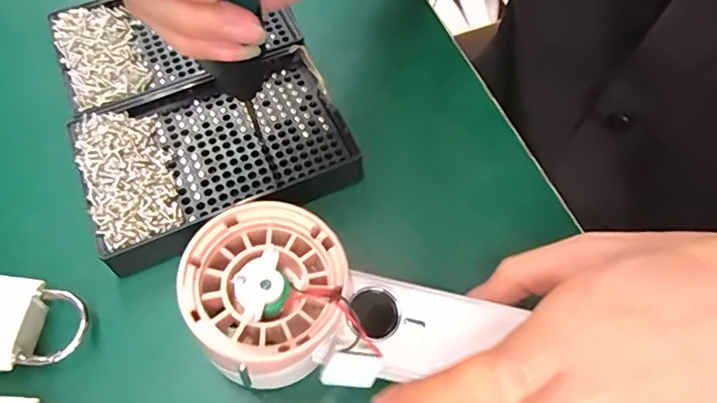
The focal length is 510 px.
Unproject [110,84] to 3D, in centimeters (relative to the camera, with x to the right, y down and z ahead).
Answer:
(-13.9, -6.6, 28.7)

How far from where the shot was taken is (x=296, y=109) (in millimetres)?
289

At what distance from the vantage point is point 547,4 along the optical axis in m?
0.25

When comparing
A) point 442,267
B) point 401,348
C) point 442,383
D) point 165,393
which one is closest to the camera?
point 442,383

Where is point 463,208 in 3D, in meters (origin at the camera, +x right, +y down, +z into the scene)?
(0.057, 0.004, 0.277)

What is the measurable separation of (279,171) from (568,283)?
0.15 metres

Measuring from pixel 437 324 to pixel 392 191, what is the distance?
0.10 meters

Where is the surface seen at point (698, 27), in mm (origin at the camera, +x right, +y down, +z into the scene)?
(133, -68, 199)

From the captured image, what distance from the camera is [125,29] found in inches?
12.40

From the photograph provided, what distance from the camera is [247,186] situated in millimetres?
266

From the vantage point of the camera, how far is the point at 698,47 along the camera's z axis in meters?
0.20

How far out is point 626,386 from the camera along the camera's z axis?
0.562ft

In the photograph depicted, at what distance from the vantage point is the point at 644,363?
0.557 feet

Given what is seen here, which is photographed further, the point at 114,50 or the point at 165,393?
the point at 114,50

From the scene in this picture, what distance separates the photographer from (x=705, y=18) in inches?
7.69

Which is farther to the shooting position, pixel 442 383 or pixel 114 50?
pixel 114 50

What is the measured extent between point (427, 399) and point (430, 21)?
259mm

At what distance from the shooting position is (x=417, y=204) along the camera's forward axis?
11.08 inches

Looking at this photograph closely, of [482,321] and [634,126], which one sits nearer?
[482,321]

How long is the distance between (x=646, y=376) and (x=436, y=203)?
0.14 m

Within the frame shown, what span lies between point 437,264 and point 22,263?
0.662ft

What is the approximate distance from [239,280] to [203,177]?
8.7cm

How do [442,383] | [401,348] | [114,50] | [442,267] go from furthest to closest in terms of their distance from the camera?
[114,50] > [442,267] > [401,348] > [442,383]
